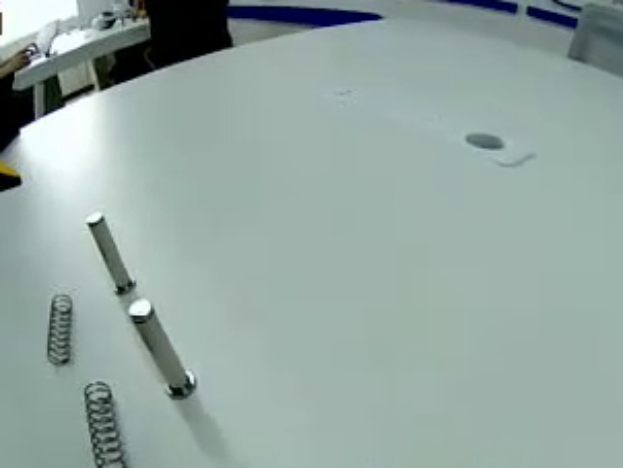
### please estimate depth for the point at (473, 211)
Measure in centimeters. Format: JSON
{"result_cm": 31.0}

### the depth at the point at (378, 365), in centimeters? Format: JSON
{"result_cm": 20.8}

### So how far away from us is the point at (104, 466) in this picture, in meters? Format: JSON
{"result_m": 0.172}

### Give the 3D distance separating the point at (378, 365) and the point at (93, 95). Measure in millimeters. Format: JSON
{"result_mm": 787}

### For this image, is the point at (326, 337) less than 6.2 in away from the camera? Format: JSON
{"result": false}

